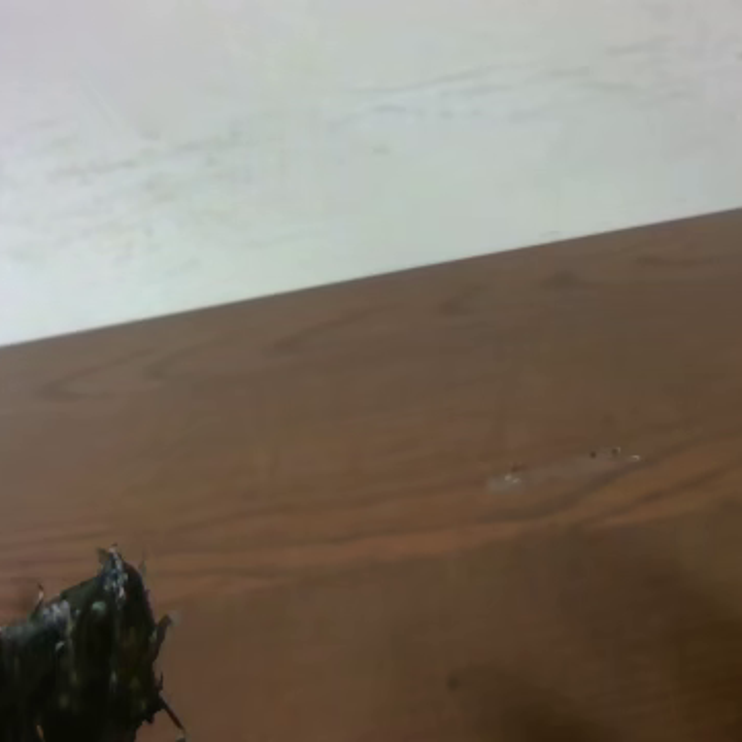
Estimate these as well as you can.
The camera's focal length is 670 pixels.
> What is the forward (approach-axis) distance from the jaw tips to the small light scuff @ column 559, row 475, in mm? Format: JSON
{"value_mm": 228}
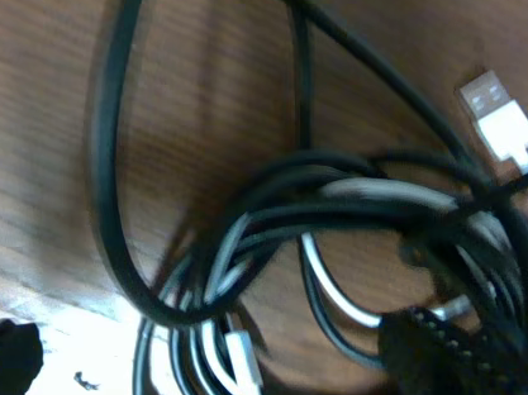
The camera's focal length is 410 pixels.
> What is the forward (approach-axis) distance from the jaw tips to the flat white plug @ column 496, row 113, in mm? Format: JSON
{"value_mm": 69}
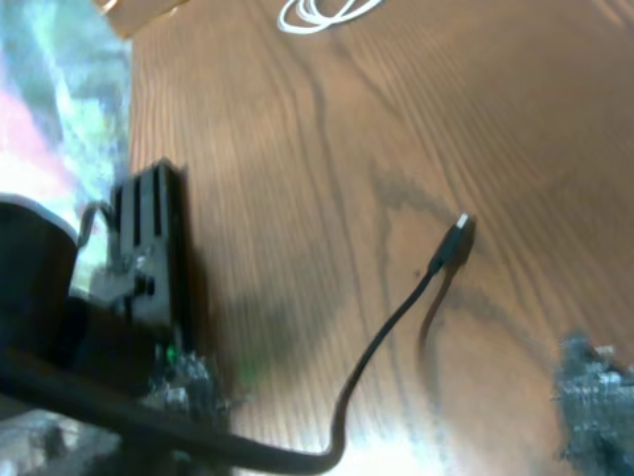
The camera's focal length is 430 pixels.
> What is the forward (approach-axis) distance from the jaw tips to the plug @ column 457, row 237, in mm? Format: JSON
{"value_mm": 179}
